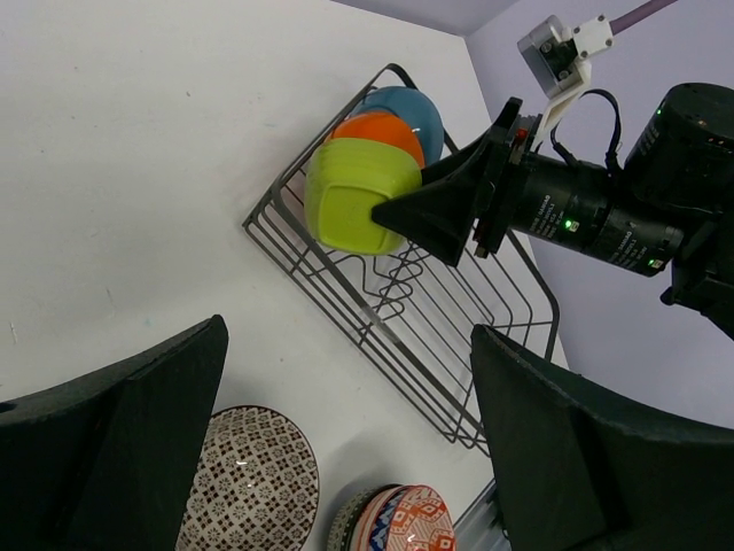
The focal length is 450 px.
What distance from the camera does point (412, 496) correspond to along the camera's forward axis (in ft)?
1.290

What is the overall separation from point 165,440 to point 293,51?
52.8 cm

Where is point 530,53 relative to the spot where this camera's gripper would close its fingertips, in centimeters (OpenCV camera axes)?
(10.5, -15.2, 11.7)

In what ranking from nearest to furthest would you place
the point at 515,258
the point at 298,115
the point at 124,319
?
the point at 124,319
the point at 298,115
the point at 515,258

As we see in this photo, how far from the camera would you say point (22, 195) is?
320 millimetres

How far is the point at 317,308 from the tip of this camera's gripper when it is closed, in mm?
332

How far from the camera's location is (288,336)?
1.470 feet

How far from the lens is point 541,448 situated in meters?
0.088

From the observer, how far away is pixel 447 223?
329 millimetres

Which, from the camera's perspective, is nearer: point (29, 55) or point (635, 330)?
point (29, 55)

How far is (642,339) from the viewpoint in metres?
0.799

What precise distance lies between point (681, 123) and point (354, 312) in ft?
1.152

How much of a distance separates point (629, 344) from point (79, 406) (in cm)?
91.9

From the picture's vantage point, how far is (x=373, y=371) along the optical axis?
514 millimetres

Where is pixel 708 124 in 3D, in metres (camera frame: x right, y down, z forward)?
(0.178, -0.080, 0.231)

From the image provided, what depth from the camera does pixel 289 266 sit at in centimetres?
46.6

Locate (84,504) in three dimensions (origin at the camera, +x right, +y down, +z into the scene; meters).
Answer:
(-0.048, 0.039, 0.076)

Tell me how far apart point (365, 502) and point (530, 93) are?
757 millimetres

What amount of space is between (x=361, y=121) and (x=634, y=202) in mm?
246

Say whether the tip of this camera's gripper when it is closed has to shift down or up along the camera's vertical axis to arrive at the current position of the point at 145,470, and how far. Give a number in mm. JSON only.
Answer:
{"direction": "down", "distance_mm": 24}

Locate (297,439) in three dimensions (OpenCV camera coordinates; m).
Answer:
(-0.053, 0.125, 0.347)

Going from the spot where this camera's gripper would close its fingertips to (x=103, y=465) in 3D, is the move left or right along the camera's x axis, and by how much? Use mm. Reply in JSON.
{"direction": "left", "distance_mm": 42}

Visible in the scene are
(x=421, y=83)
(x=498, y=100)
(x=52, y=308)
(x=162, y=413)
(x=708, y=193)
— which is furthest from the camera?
(x=498, y=100)

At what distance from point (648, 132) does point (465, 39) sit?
730 mm

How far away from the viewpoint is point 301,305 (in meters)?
0.465

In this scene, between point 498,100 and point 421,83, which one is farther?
point 498,100

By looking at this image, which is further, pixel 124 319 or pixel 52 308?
pixel 124 319
